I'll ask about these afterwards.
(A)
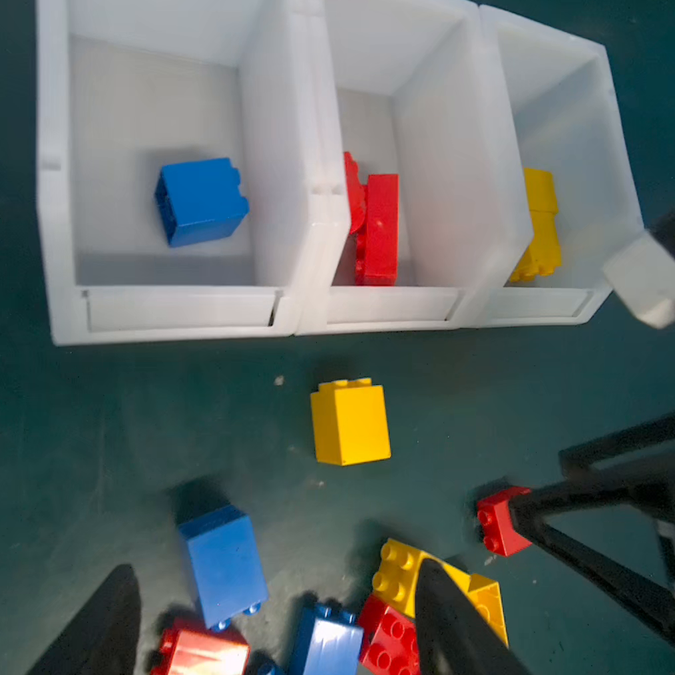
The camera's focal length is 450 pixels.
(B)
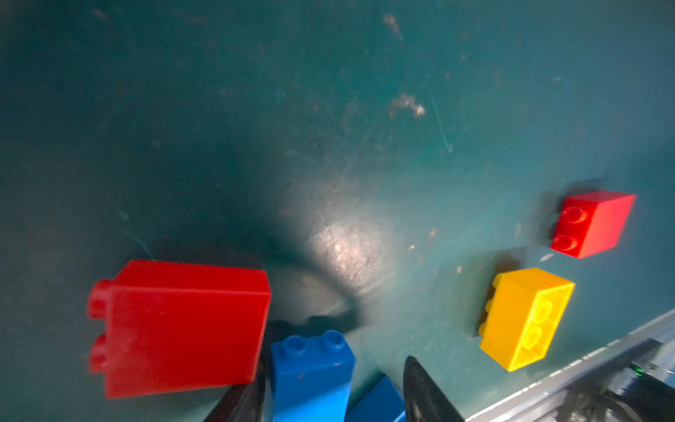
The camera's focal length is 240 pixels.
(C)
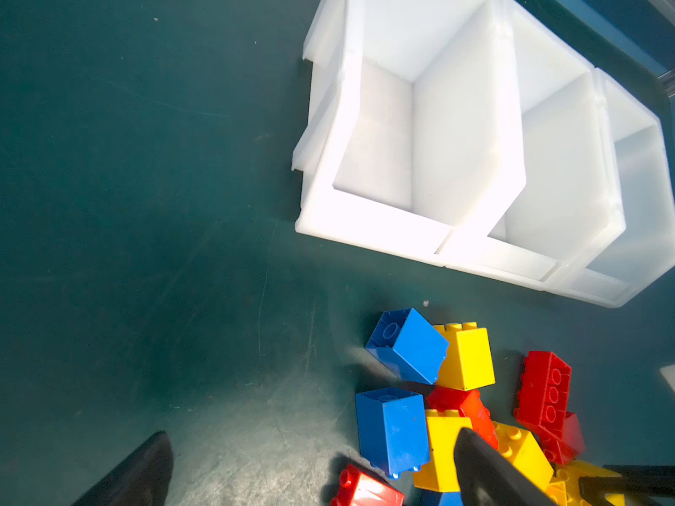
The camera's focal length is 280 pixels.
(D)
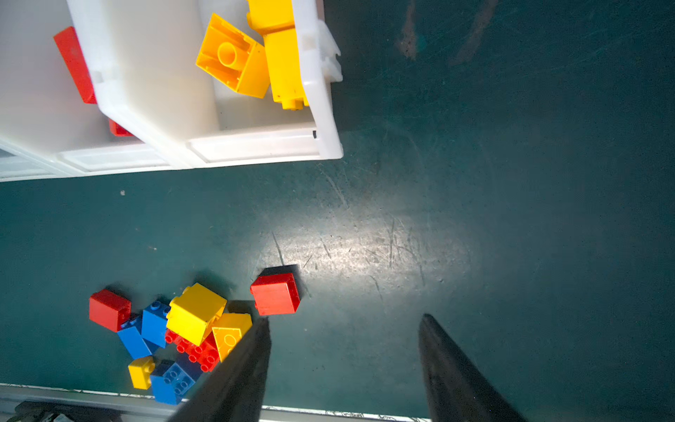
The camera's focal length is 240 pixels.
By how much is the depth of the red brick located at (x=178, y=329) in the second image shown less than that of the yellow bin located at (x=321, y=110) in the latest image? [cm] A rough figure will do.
6
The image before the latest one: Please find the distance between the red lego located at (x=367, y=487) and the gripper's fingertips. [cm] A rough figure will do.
11
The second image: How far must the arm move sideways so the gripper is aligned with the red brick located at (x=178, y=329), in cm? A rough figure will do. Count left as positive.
4
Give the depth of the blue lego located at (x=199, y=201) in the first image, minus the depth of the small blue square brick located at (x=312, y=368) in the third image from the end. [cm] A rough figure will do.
15
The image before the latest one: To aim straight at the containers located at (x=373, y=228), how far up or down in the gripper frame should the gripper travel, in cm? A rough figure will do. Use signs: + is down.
-3
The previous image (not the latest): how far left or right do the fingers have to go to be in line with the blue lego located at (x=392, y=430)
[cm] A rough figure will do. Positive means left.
-5
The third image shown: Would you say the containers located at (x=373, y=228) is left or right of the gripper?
right
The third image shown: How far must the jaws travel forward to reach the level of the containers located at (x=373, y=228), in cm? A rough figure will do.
11
